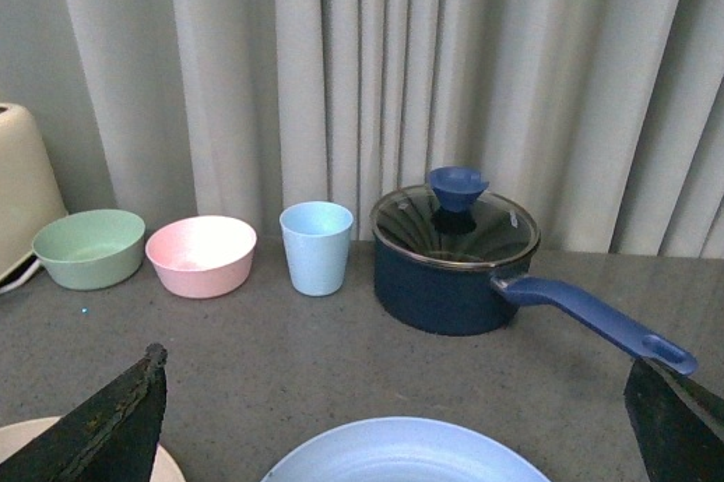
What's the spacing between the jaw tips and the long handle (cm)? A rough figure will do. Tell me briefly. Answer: The long handle lies roughly 36 cm from the fingertips.
